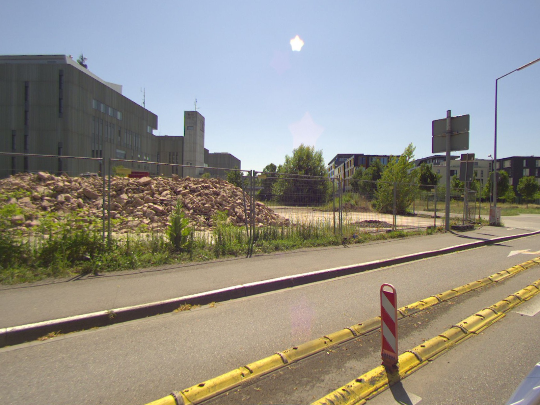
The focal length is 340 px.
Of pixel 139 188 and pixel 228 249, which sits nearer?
pixel 228 249

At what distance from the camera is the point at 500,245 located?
11.3 meters

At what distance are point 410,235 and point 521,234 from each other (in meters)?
5.54

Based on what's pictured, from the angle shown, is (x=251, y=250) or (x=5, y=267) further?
(x=251, y=250)

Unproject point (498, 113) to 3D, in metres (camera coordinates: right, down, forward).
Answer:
(13.20, -4.91, 18.97)

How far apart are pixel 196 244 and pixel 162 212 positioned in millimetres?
6679

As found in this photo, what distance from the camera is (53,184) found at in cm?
1571

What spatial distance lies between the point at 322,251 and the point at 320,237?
4.60ft

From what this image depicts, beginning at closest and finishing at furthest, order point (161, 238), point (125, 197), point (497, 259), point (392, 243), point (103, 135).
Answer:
1. point (161, 238)
2. point (497, 259)
3. point (392, 243)
4. point (125, 197)
5. point (103, 135)

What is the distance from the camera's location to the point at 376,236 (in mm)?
11540

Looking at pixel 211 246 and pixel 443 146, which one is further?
pixel 443 146

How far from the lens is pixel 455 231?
46.3 ft

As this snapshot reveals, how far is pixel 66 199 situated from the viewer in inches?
537

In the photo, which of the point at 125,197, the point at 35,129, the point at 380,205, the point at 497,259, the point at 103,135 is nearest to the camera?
the point at 497,259

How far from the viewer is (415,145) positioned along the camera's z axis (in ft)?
99.2

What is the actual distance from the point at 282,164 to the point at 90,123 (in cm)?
4186

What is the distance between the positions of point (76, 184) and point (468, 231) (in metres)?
18.2

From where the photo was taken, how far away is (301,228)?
988 cm

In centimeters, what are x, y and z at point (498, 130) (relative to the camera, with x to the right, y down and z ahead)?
(1317, -401, 1889)

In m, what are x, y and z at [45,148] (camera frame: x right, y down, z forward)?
(-40.58, -9.39, 61.43)

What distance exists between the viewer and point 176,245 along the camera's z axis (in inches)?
293

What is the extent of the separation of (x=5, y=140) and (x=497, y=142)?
75.1 metres

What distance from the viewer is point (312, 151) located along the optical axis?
4815 cm
